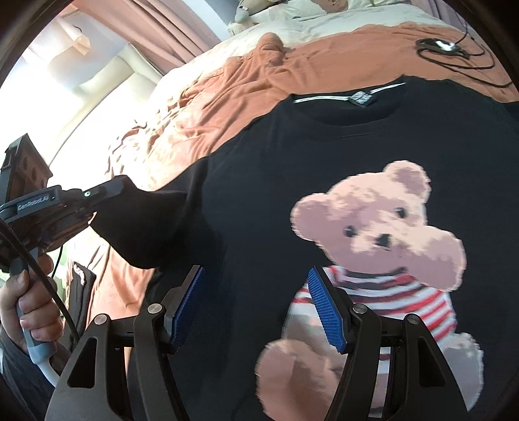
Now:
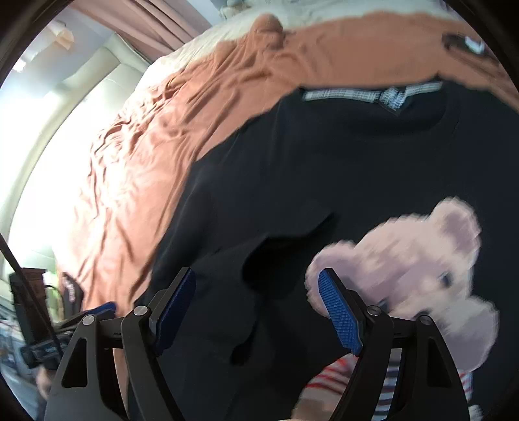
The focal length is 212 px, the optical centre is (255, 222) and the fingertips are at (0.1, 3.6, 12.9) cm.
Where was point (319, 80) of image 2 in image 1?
[307, 89]
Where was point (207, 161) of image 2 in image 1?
[219, 154]
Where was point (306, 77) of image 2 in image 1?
[297, 88]
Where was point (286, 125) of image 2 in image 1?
[280, 122]
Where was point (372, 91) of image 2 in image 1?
[346, 93]
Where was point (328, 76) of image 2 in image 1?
[314, 86]
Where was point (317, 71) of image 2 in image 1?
[306, 82]
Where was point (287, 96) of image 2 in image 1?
[282, 101]
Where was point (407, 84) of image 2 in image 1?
[374, 86]
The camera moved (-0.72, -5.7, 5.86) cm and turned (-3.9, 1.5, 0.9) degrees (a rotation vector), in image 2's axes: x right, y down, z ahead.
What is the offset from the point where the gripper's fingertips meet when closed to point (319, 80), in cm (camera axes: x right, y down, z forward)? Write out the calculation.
Match in image 1: (307, 89)
Lens distortion: too large to triangulate
Depth by eye ≈ 21.4 cm
Right of the camera ≈ 8.0 cm
Down from the camera ≈ -18.1 cm
Offset = (right, down, depth) − fingertips = (8.0, -18.1, 21.4) − (0.1, 3.6, 12.9) = (7.9, -21.7, 8.5) cm
Between the fingers? no
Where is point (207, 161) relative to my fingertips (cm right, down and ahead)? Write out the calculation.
Match in image 1: (219, 154)
Lens distortion: too large to triangulate
Depth by eye ≈ 25.8 cm
Right of the camera ≈ -6.1 cm
Down from the camera ≈ -7.8 cm
Offset = (right, down, depth) − fingertips = (-6.1, -7.8, 25.8) − (0.1, 3.6, 12.9) = (-6.2, -11.4, 12.9) cm
Between the fingers? no
